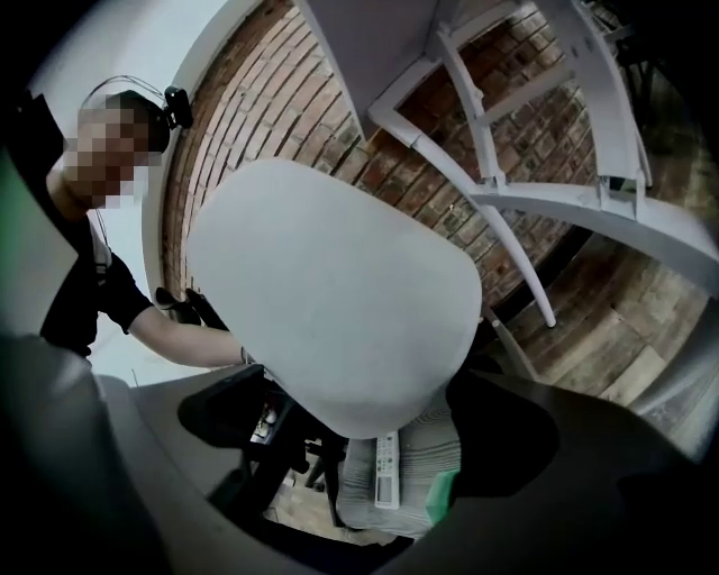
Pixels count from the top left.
| the spot at 300,162 depth | 0.393 m |
| the spot at 494,181 distance to camera | 0.168 m |
| which farther the spot at 369,142 vs the spot at 399,436 | The spot at 369,142 |
| the spot at 315,131 depth (from camera) | 0.350 m |
| Euclidean distance the spot at 399,436 to the spot at 300,162 | 0.680 m |
